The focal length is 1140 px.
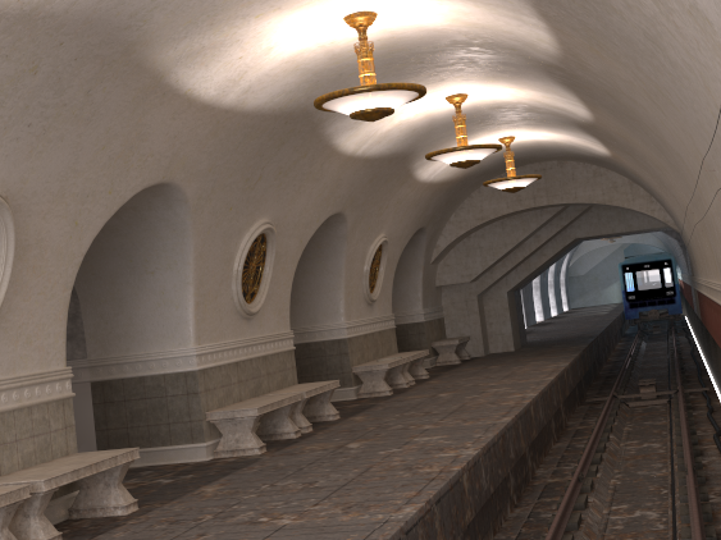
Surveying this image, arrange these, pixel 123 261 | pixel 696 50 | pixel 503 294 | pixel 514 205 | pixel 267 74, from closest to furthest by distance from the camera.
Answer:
1. pixel 696 50
2. pixel 267 74
3. pixel 123 261
4. pixel 514 205
5. pixel 503 294

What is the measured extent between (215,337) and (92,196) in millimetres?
3619

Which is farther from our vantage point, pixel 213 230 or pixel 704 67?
pixel 213 230

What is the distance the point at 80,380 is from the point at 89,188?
148 inches

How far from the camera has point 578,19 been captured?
800cm

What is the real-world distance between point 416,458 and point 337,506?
2118 millimetres

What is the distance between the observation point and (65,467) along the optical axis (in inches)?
341

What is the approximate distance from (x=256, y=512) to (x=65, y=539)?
1.41 meters

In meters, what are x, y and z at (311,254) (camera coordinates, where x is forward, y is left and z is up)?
(17.98, 0.77, 0.26)

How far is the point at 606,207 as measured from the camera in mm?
25937

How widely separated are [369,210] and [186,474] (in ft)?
24.9

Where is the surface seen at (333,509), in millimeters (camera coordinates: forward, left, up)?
(8388, 196, -1747)

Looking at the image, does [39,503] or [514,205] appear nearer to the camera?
[39,503]

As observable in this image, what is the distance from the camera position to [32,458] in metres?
9.09

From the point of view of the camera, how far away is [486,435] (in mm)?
11600

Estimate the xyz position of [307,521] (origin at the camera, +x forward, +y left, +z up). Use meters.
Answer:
(8.05, 0.37, -1.76)

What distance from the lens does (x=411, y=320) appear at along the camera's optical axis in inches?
946

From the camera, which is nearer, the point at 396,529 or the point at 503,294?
the point at 396,529

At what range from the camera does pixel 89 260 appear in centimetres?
1242

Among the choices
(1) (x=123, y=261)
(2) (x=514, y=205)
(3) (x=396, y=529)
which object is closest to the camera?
(3) (x=396, y=529)

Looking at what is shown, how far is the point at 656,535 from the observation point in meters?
11.4

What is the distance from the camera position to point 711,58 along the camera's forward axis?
4948 mm

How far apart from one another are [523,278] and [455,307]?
180cm
